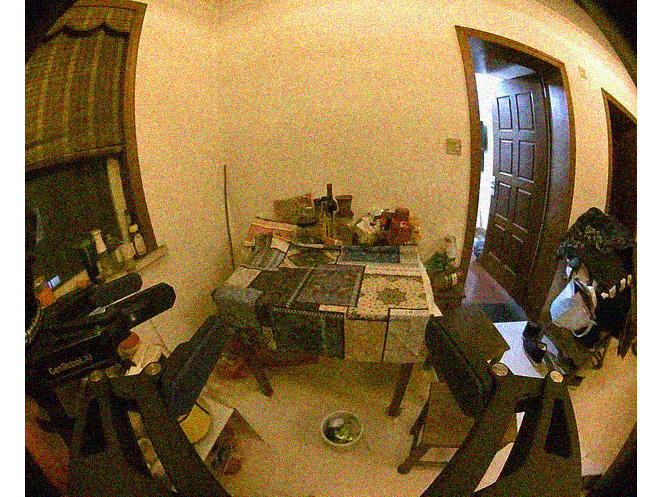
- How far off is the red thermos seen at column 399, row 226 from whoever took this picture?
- Estimated at 93.2 centimeters.
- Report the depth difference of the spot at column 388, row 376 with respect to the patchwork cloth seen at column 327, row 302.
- 44.4 centimeters behind.
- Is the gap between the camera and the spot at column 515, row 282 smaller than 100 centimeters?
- No
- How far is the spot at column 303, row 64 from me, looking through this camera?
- I'd say 98.8 centimeters.
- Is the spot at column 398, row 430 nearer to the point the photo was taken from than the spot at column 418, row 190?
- Yes
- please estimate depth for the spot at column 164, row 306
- Somewhere near 12.0 centimeters.
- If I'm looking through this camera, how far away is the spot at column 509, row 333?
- That's 119.5 centimeters.
